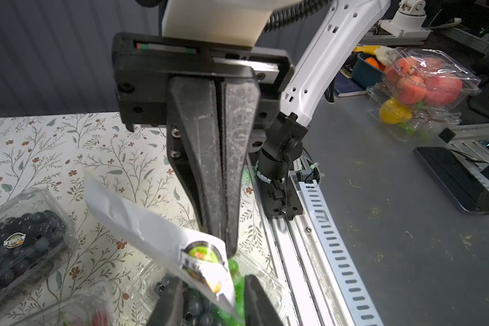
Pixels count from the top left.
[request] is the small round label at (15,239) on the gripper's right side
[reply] No
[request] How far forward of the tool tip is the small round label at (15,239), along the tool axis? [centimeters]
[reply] 17.0 centimetres
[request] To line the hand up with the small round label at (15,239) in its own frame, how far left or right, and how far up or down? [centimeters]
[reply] Left 27.5 centimetres and down 14.7 centimetres
